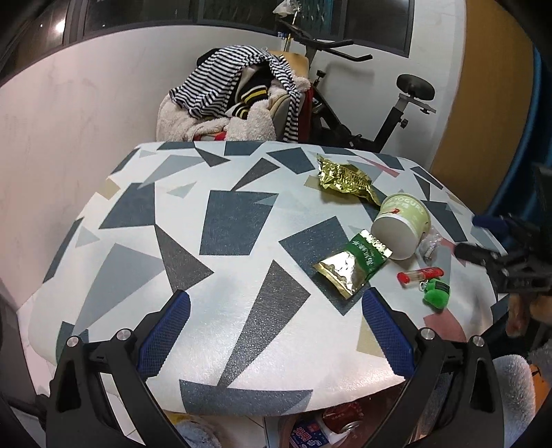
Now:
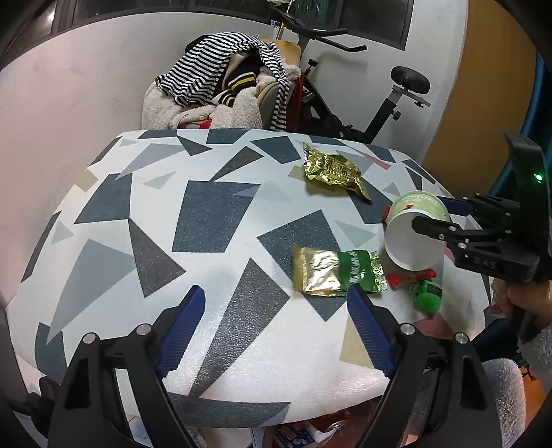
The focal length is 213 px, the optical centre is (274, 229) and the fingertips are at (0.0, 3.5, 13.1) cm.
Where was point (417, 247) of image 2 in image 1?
[424, 247]
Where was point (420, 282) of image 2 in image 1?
[429, 280]
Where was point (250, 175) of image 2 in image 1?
[269, 185]
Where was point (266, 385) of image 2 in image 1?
[290, 375]
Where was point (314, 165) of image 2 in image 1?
[328, 175]
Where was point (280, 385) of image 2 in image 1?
[302, 374]
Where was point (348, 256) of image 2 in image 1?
[363, 258]
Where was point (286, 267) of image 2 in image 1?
[306, 268]
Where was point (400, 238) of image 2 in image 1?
[410, 241]
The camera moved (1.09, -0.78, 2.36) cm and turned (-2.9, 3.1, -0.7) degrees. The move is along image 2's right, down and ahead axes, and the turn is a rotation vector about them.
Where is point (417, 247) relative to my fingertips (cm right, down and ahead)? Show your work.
Same point in image 1: (424, 247)
Lens distortion: too large to triangulate
Estimated depth ≈ 19.6 cm
Right of the camera ≈ 15.8 cm
Down from the camera ≈ 2.1 cm
Offset = (right, down, depth) − fingertips = (15.8, 2.1, 19.6) − (0.0, 3.5, 13.1) = (15.8, -1.4, 6.5) cm
Between the fingers? no
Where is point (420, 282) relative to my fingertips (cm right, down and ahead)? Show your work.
Same point in image 1: (429, 280)
Lens distortion: too large to triangulate
Estimated depth ≈ 22.1 cm
Right of the camera ≈ 18.9 cm
Down from the camera ≈ 6.9 cm
Offset = (right, down, depth) − fingertips = (18.9, 6.9, 22.1) − (0.0, 3.5, 13.1) = (18.9, 3.4, 9.0) cm
Between the fingers? no
